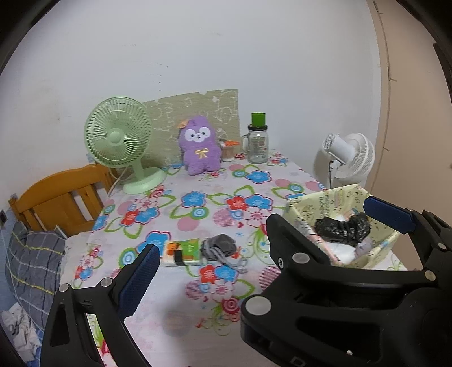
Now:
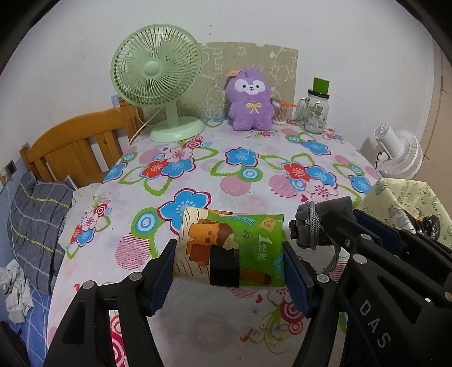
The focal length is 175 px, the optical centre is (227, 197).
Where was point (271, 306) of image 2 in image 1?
[215, 303]
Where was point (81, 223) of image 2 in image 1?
[81, 264]
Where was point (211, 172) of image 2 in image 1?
[170, 216]
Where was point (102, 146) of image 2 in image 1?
[84, 198]
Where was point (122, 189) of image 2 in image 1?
[108, 236]
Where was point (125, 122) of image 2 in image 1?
[101, 177]
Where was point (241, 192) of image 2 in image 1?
[192, 228]
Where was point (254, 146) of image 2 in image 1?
[204, 188]
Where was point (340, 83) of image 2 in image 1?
[282, 108]
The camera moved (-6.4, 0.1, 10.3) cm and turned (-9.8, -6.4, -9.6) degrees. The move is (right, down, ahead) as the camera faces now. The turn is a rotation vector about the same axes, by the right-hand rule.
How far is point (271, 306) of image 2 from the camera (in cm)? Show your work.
In image 1: (215, 303)
Lens distortion: too large to triangulate
Depth by eye ≈ 15.7 cm
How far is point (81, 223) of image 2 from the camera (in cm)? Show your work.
In image 1: (81, 264)
Lens distortion: too large to triangulate
Depth by eye ≈ 23.3 cm
